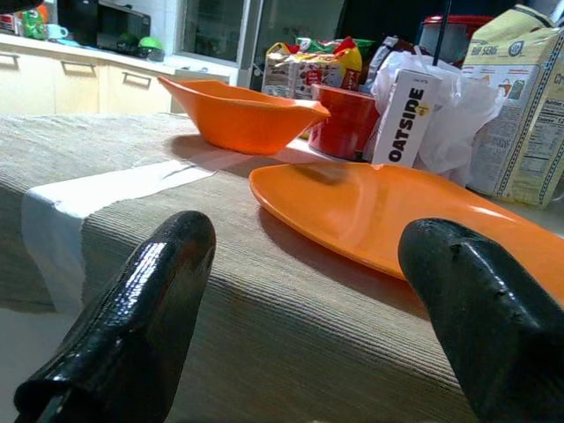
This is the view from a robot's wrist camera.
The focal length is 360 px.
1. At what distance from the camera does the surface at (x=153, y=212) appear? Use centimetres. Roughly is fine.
That's 20cm.
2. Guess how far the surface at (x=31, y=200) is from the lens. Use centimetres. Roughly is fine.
Around 19cm.
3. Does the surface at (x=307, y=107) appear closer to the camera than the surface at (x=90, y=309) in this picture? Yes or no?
No.
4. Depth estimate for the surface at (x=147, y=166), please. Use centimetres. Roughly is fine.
It's roughly 27cm from the lens.
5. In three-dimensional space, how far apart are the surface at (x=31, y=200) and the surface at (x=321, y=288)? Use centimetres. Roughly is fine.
I get 16cm.
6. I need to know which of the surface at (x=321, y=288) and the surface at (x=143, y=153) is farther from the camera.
The surface at (x=143, y=153) is more distant.
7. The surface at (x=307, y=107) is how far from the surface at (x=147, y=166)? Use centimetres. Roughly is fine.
I'd say 15cm.
